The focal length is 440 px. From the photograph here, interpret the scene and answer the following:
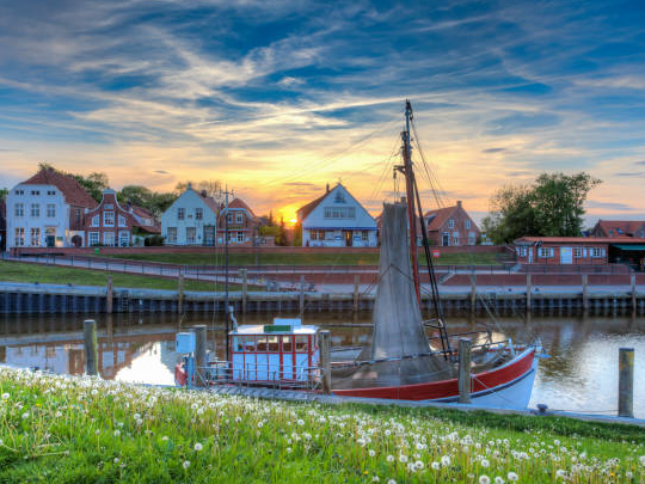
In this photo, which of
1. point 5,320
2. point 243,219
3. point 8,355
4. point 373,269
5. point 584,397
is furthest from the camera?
point 243,219

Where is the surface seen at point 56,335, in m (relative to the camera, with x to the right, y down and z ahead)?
(-17.53, 6.15, 29.04)

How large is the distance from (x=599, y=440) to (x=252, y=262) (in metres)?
50.6

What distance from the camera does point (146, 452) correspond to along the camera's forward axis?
14.0 ft

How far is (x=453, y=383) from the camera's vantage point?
15141 millimetres

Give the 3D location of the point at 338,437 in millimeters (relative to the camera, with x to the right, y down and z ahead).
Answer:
(201, 2436, 5447)

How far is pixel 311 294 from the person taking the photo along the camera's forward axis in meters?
37.3

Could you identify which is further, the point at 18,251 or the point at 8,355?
the point at 18,251

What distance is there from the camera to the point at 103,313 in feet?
116

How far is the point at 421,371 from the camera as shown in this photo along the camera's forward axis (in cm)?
1573

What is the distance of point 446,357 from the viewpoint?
1779 centimetres

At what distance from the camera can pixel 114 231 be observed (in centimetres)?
6488

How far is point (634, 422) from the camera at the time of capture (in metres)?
10.5

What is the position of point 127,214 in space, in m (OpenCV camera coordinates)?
(-29.37, -4.12, 66.11)

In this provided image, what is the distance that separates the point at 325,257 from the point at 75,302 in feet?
104

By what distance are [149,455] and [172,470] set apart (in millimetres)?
268

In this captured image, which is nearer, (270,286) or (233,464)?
(233,464)

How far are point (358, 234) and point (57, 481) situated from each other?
214 ft

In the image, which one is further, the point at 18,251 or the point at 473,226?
the point at 473,226

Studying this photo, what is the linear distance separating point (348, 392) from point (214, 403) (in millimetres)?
8820

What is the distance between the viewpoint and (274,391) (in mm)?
12525

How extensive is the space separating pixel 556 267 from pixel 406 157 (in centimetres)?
3871

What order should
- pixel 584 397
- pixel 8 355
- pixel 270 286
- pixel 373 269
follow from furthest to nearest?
pixel 373 269 > pixel 270 286 > pixel 8 355 > pixel 584 397
